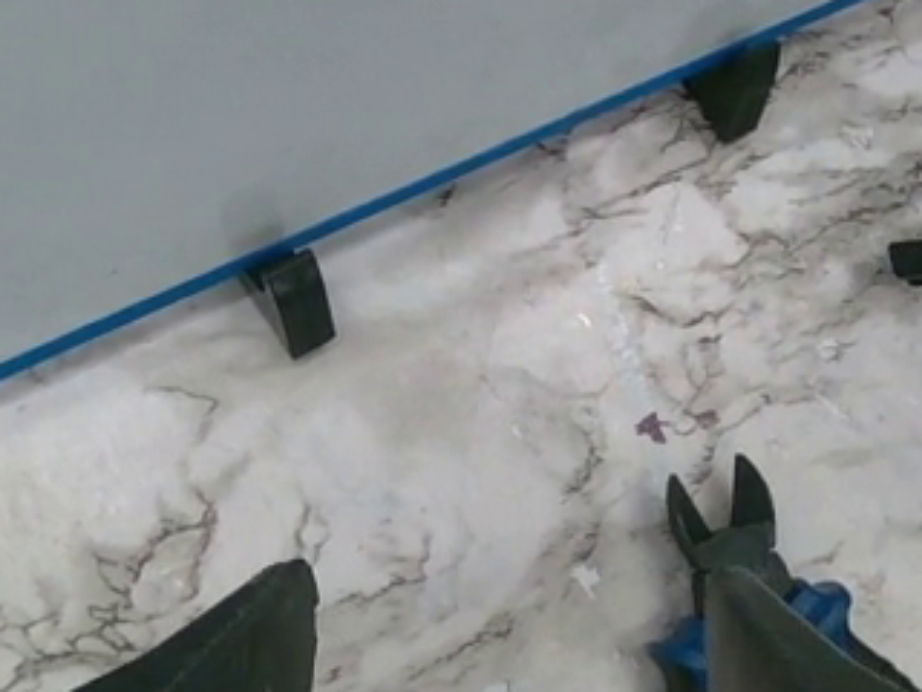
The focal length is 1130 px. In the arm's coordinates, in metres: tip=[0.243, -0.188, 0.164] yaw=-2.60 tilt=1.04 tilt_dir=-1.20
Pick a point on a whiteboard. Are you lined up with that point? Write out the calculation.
Whiteboard: pixel (21, 33)
Where the gripper would land, going straight down: (372, 603)
Error right in the picture ~ -0.071 m
Error up in the picture ~ 0.089 m
Picture right, in the arm's axes = (cos(yaw), sin(yaw)) = (cos(-2.60), sin(-2.60)) = (-0.857, -0.516)
Picture up, in the arm's axes = (-sin(yaw), cos(yaw)) = (0.516, -0.857)
Move = error right * picture right + error up * picture up = -0.071 * (-0.857, -0.516) + 0.089 * (0.516, -0.857) = (0.107, -0.040) m
New position = tip + move = (0.243, -0.188) + (0.107, -0.040) = (0.350, -0.228) m
Length of the move = sqrt(0.107**2 + (-0.040)**2) = 0.114 m
Lined up (within 0.02 m)? 0.114 >= 0.02, so no
